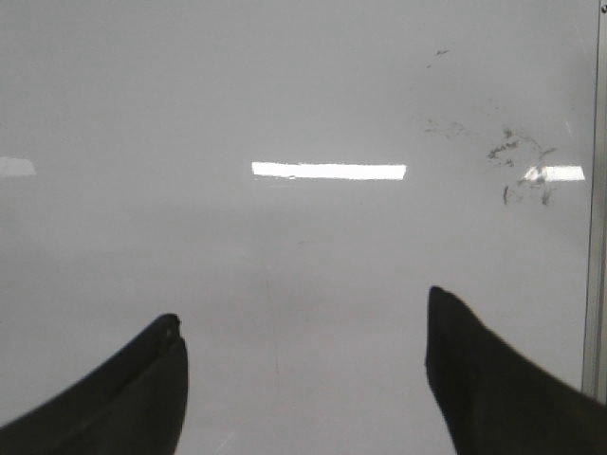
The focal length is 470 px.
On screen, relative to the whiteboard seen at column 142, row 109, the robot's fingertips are lower.
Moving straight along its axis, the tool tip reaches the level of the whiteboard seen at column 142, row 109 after 25 centimeters.
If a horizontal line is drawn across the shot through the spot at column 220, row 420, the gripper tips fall above it.
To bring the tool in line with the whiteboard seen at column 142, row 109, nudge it left.
